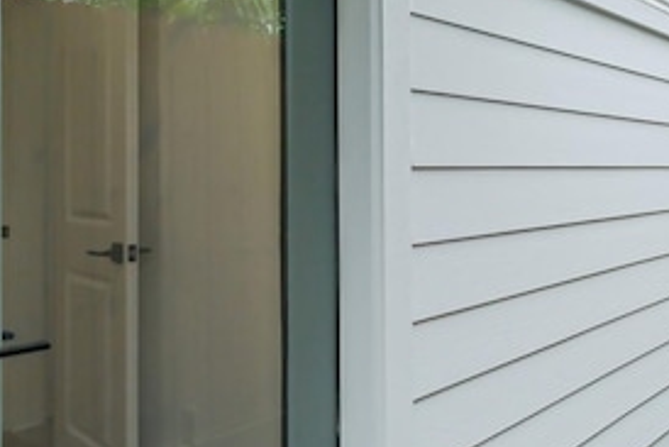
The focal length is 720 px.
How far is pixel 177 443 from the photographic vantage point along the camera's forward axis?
1.62 metres

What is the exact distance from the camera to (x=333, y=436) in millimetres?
1656

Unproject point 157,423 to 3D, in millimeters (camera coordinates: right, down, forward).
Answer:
(-341, 404, 1620)

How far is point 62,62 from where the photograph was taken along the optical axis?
4.56ft

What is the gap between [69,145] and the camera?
145 cm

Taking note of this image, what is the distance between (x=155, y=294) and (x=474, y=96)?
2.87 ft

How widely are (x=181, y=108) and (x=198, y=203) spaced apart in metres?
0.20

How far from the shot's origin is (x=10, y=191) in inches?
49.8

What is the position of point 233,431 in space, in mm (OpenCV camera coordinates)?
(-195, 433, 1634)

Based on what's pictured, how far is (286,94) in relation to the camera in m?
1.55

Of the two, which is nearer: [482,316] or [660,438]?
[482,316]

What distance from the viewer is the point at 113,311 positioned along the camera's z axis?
5.23 feet

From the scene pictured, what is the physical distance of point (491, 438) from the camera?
1.91 m

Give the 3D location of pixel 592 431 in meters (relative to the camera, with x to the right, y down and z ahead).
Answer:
(0.87, 0.70, 2.35)

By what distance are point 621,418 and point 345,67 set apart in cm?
172

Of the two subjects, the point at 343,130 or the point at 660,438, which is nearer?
the point at 343,130

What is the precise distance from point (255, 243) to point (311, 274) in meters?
0.14

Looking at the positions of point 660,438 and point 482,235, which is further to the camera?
point 660,438

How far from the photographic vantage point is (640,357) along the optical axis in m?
2.65

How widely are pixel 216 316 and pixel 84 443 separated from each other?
33 cm

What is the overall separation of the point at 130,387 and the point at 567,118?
142cm
